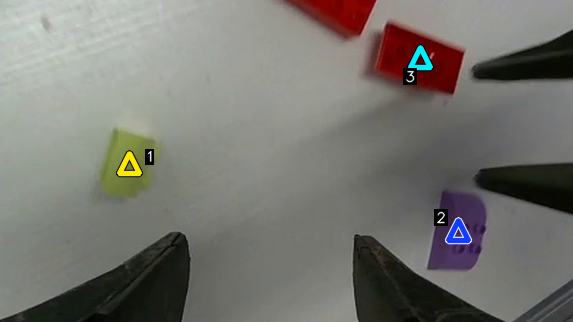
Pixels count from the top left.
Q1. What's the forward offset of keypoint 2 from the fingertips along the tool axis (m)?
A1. 0.123 m.

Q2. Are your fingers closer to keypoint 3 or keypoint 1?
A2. Keypoint 1.

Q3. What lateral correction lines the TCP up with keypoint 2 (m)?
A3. 0.133 m right.

